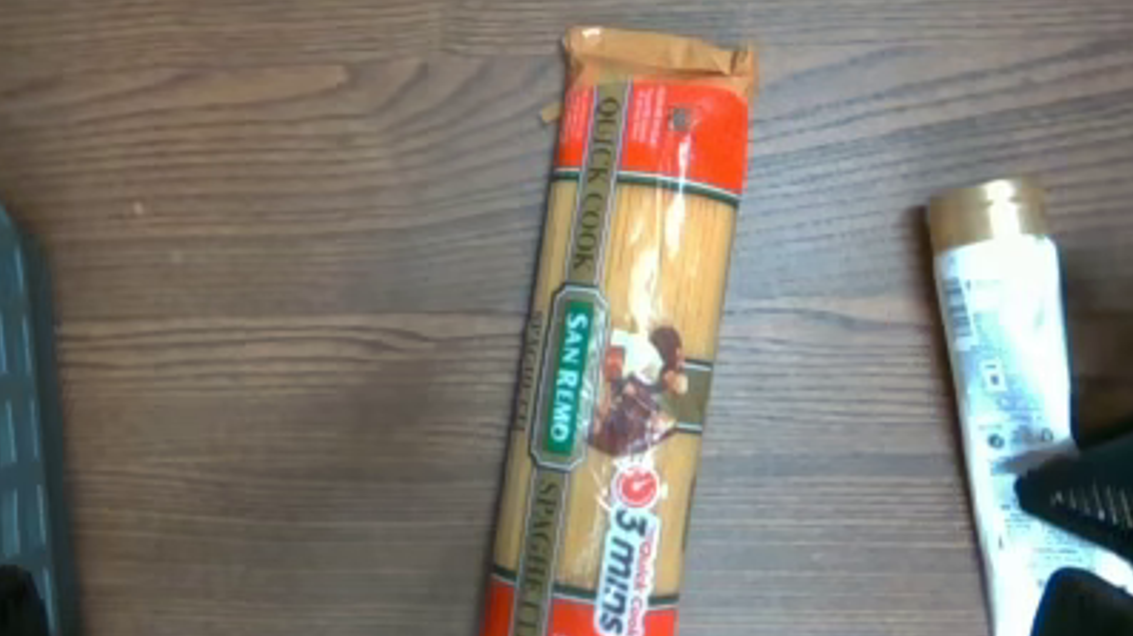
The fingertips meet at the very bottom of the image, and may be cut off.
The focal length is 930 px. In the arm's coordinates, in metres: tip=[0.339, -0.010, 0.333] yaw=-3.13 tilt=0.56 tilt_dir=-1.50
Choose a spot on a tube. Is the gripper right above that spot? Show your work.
Tube: at (991, 238)
Spot straight below the gripper: (541, 442)
Error right in the picture ~ 0.189 m
Error up in the picture ~ 0.090 m
Picture right, in the arm's axes = (cos(yaw), sin(yaw)) = (cos(-3.13), sin(-3.13)) = (-1.000, -0.012)
Picture up, in the arm's axes = (-sin(yaw), cos(yaw)) = (0.012, -1.000)
Move = error right * picture right + error up * picture up = 0.189 * (-1.000, -0.012) + 0.090 * (0.012, -1.000) = (-0.188, -0.092) m
Target = tip + move = (0.339, -0.010) + (-0.188, -0.092) = (0.151, -0.102) m
Distance to move = sqrt((-0.188)**2 + (-0.092)**2) = 0.209 m
Lined up (within 0.02 m)? 0.209 >= 0.02, so no
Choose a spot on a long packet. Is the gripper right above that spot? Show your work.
Long packet: at (586, 574)
Spot straight below the gripper: (541, 442)
Error right in the picture ~ 0.019 m
Error up in the picture ~ -0.054 m
Picture right, in the arm's axes = (cos(yaw), sin(yaw)) = (cos(-3.13), sin(-3.13)) = (-1.000, -0.012)
Picture up, in the arm's axes = (-sin(yaw), cos(yaw)) = (0.012, -1.000)
Move = error right * picture right + error up * picture up = 0.019 * (-1.000, -0.012) + (-0.054) * (0.012, -1.000) = (-0.020, 0.054) m
Target = tip + move = (0.339, -0.010) + (-0.020, 0.054) = (0.319, 0.044) m
Distance to move = sqrt((-0.020)**2 + 0.054**2) = 0.058 m
Lined up (within 0.02 m)? 0.058 >= 0.02, so no
